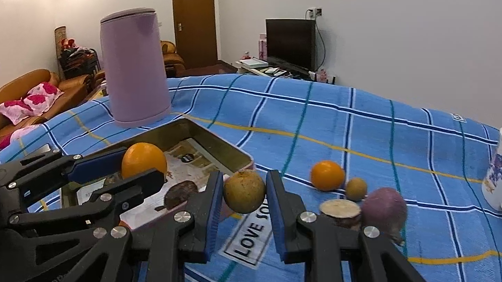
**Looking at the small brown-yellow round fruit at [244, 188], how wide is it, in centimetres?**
Probably around 2.5 cm.

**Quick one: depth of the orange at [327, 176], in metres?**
I'd estimate 0.218 m.

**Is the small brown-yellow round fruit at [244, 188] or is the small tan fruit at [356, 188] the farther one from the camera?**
The small tan fruit.

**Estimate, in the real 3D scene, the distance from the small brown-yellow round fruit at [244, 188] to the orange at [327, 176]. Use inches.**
Straight line: 5.6 in.

